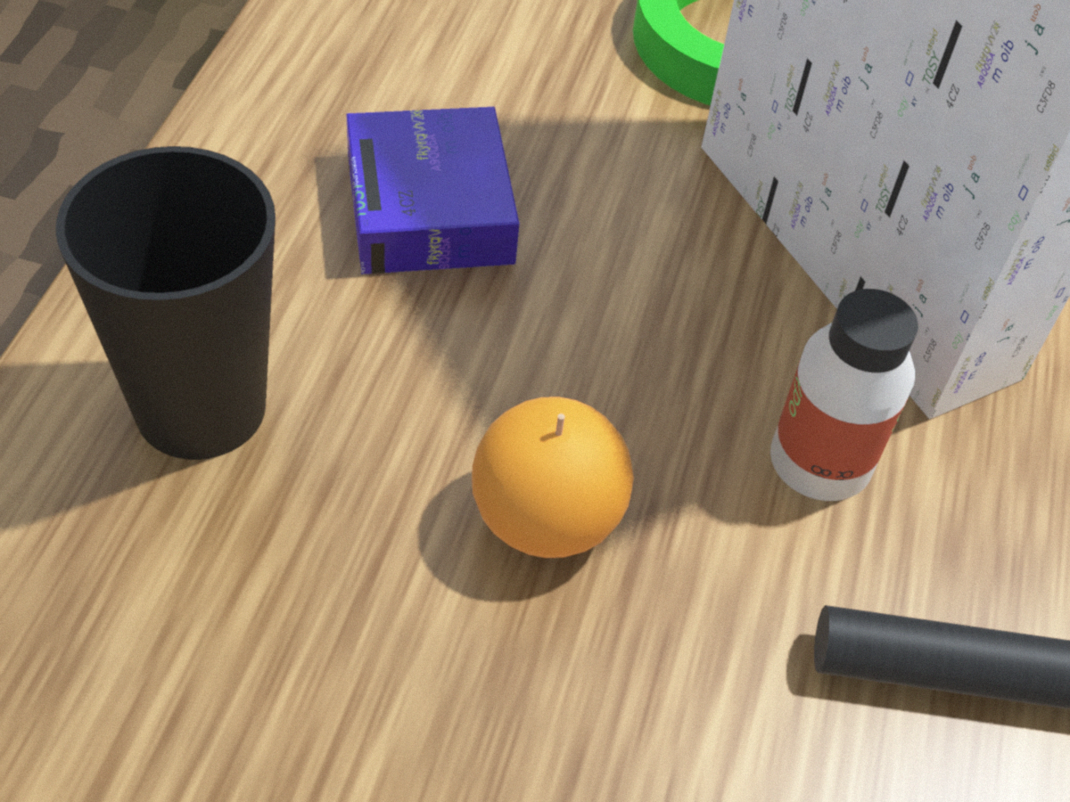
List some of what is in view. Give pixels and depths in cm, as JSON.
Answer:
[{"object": "bottle", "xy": [846, 396], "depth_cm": 53.3}, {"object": "box", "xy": [431, 190], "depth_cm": 63.5}]

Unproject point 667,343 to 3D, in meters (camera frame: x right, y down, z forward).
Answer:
(0.058, -0.025, 0.627)

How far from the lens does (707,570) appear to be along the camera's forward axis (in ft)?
1.83

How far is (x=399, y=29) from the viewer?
745mm

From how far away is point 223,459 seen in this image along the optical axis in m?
0.57

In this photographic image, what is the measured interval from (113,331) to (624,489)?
0.19 m

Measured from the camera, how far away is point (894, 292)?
0.60 meters

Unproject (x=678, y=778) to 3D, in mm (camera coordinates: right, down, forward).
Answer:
(50, 133, 504)

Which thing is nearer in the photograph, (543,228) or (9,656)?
(9,656)

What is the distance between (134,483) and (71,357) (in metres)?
0.07

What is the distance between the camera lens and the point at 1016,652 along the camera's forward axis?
0.52 meters

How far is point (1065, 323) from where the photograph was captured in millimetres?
652

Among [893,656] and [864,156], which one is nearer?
[893,656]

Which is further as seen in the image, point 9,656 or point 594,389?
point 594,389

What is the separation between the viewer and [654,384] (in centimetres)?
61.3

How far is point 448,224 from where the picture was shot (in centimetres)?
62.3

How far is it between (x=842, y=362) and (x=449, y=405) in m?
0.16

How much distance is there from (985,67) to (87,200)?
1.060 ft
